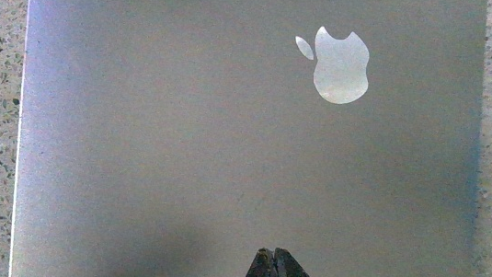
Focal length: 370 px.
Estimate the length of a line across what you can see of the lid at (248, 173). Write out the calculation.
Real size: about 23.3 cm
Edges: (17, 173), (474, 173)
Size in pixels = 474 - 17 = 457 px
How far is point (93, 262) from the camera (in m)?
0.147
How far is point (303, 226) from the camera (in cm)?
17.1
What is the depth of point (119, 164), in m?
0.148
